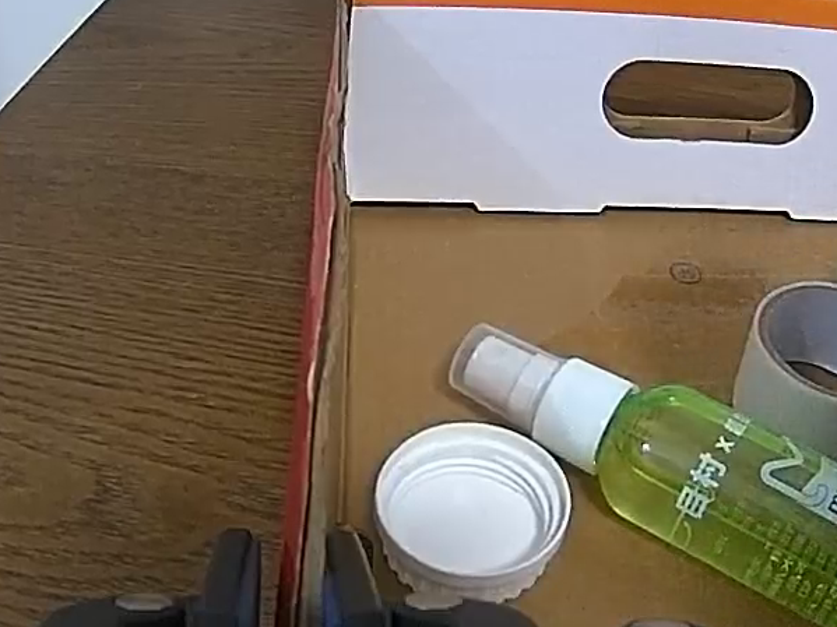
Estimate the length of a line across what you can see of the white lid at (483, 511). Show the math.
Physical span ≈ 4.2 cm
Edge pixels: (374, 519), (572, 505)
Span in pixels = √((572 - 374)² + (519 - 505)²) = 198 px
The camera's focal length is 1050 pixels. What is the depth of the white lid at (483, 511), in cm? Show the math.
Distance from the camera = focal length · physical span / span in pixels = 1050 · 4.2 / 198 = 22.3 cm
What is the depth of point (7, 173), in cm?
35.5
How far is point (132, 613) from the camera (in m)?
0.096
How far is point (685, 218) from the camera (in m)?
0.312
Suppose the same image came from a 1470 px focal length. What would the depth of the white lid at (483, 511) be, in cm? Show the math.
Distance from the camera = focal length · physical span / span in pixels = 1470 · 4.2 / 198 = 31.2 cm
